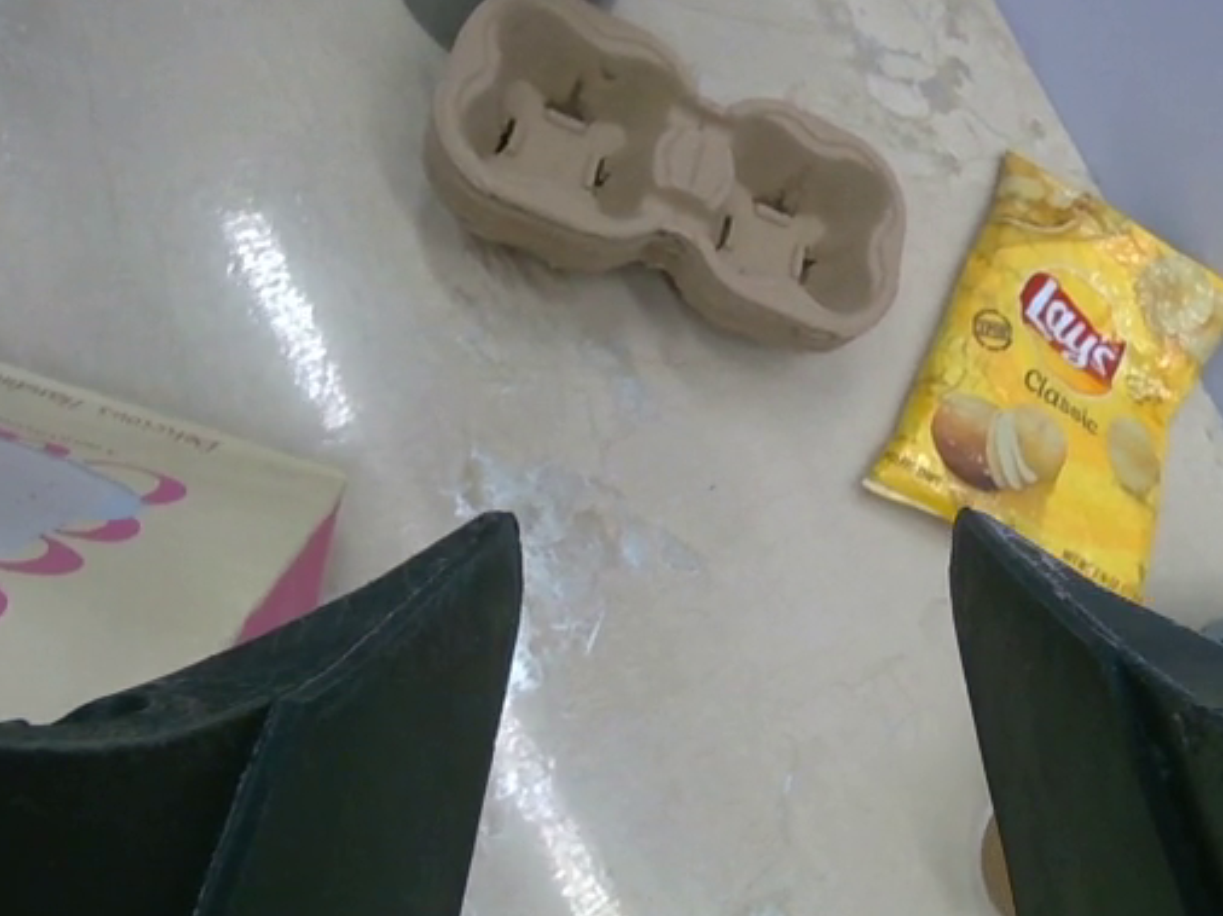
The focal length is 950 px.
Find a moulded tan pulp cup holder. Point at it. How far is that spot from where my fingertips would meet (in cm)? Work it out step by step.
Where the fingertips would meet: at (735, 532), depth ≈ 14.9 cm
Moulded tan pulp cup holder: at (576, 151), depth ≈ 43.2 cm
Forward = object depth - fingertip depth = 43.2 - 14.9 = 28.3 cm
Right of the fingertips ≈ -7.5 cm
Down from the fingertips ≈ -13.9 cm
Total distance = √(forward² + right² + down²) = √(28.3² + (-7.5)² + (-13.9)²) = 32.4 cm
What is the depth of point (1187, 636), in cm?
9.5
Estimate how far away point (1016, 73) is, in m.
0.607
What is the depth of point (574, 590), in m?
0.416
